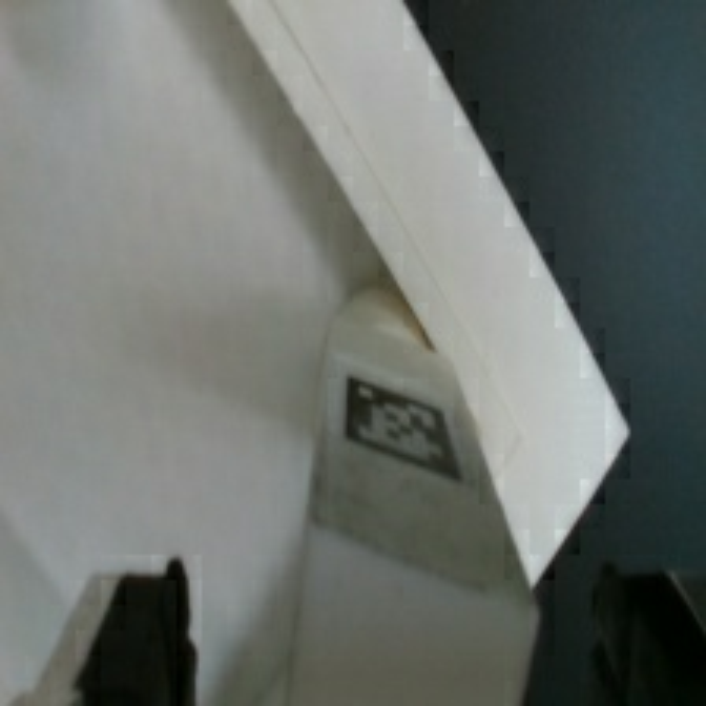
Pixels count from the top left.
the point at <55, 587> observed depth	16.3cm
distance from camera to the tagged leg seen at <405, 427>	9.2cm
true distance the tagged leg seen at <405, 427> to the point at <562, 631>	10.6cm
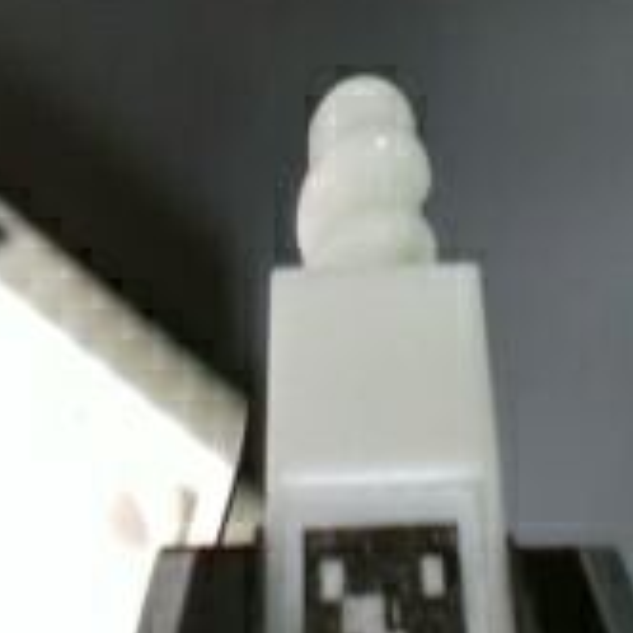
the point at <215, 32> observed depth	17.0cm
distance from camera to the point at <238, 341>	18.2cm
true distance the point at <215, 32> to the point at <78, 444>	8.0cm
